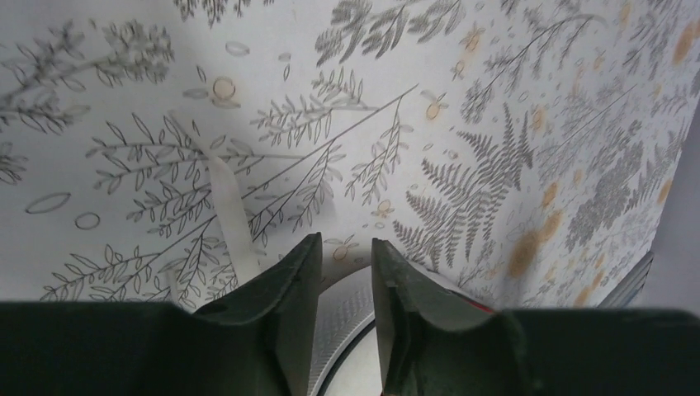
Point (x=663, y=201) has a depth from the camera of 524 mm.
Point (x=275, y=139) has a depth from the camera of 142 mm.
Point (x=462, y=214) has a depth from the camera of 235 mm.
Point (x=34, y=59) has a depth from the camera of 95 mm.
Point (x=346, y=130) has a depth from the camera of 160 mm.
Point (x=356, y=158) has a depth from the camera of 168 mm.
